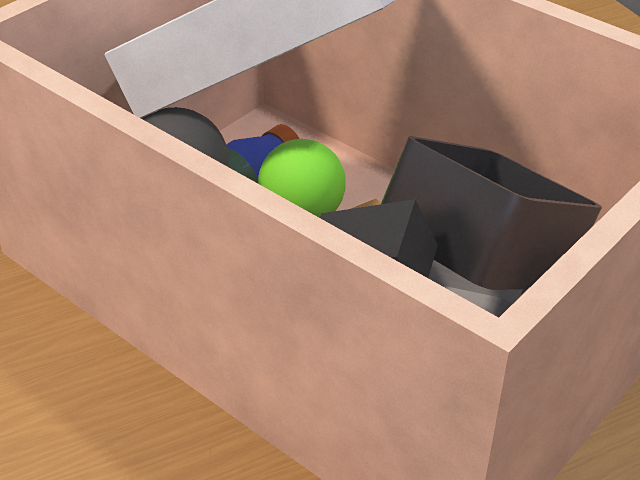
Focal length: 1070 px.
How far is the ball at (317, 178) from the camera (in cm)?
68.3
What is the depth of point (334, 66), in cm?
78.4
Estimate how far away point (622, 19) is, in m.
0.973
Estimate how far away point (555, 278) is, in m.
0.464
